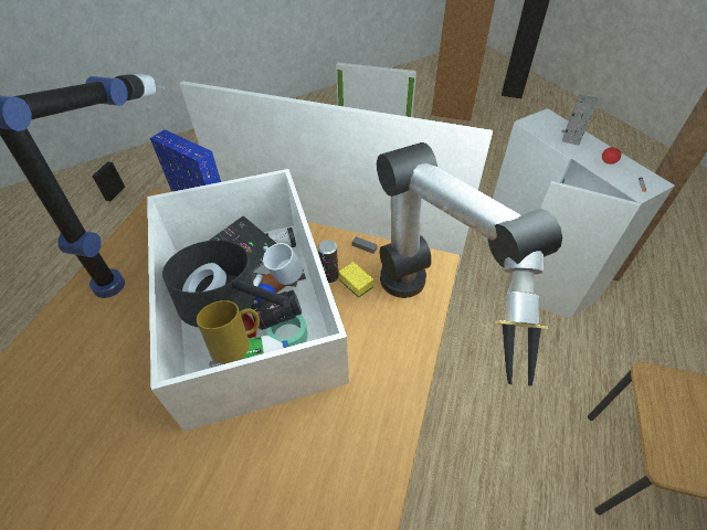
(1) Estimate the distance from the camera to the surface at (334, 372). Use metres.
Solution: 1.1
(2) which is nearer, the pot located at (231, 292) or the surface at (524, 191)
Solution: pot located at (231, 292)
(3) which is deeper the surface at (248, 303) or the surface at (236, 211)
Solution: surface at (236, 211)
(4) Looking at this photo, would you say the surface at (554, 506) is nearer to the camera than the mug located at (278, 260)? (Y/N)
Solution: N
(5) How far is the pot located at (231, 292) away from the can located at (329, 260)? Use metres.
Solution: 0.3
